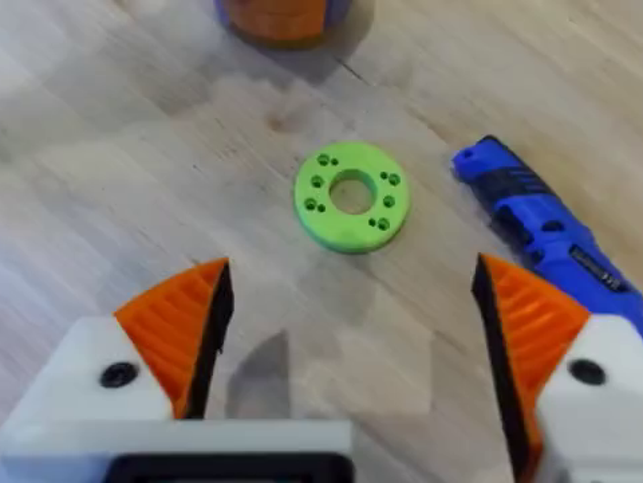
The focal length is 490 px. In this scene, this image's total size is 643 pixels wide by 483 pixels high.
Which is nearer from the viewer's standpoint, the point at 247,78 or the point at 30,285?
the point at 30,285

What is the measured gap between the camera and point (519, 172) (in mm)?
368

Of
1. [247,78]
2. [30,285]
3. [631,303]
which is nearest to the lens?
[631,303]

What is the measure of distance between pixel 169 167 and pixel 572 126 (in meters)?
0.348

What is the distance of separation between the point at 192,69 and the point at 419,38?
20.6 centimetres

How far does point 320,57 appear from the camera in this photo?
17.03 inches

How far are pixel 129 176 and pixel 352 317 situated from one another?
0.682 ft

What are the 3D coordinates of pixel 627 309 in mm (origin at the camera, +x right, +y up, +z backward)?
(214, -47, -331)

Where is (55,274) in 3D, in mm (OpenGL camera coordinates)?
(-196, -24, -372)

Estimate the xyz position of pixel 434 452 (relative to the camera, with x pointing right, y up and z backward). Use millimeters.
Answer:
(80, -149, -345)

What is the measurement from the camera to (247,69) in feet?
1.397

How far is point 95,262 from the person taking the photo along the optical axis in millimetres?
375

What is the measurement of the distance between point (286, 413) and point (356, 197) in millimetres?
171

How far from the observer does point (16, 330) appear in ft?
1.183

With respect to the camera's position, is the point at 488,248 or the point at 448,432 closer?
the point at 448,432

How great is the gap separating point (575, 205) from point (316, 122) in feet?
0.752

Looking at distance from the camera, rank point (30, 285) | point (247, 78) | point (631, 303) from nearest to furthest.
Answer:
point (631, 303), point (30, 285), point (247, 78)

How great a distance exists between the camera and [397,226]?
370 millimetres

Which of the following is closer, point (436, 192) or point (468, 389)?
point (468, 389)

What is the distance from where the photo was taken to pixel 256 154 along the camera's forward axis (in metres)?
0.404

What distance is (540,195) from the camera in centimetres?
36.2

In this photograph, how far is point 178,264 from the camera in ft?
1.235
